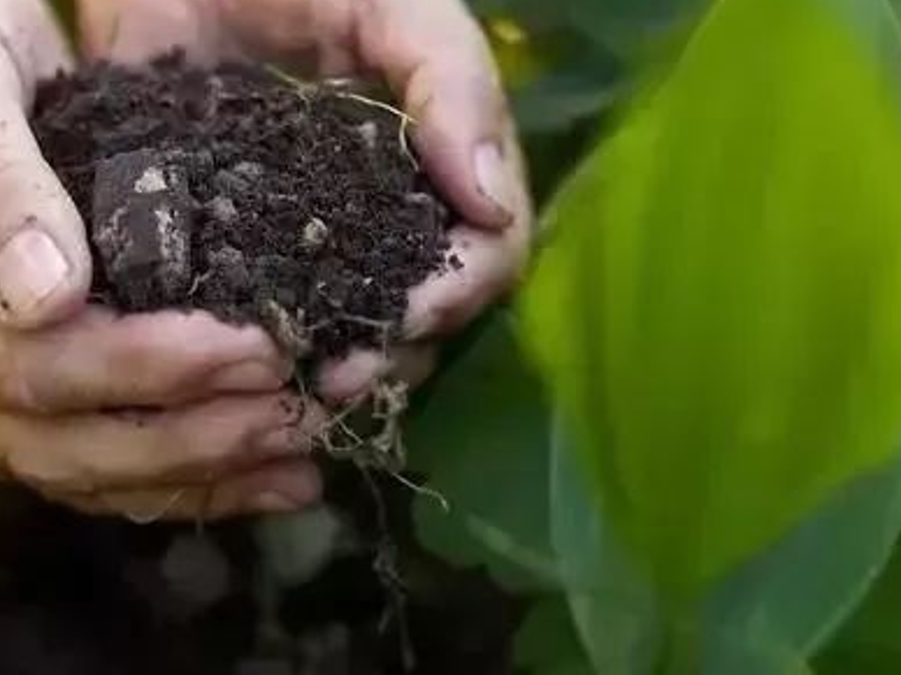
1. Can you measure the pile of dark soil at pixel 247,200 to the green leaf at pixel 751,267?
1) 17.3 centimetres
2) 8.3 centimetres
1
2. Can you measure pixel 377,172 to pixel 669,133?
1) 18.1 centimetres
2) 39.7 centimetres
1
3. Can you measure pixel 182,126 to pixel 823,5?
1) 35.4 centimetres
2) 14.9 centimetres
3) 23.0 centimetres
3
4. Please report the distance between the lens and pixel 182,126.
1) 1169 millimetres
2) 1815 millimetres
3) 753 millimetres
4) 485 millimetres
3
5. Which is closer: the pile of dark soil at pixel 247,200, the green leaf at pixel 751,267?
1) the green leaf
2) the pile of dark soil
1
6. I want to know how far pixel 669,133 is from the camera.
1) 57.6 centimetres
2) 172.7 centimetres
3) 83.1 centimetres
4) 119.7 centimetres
1
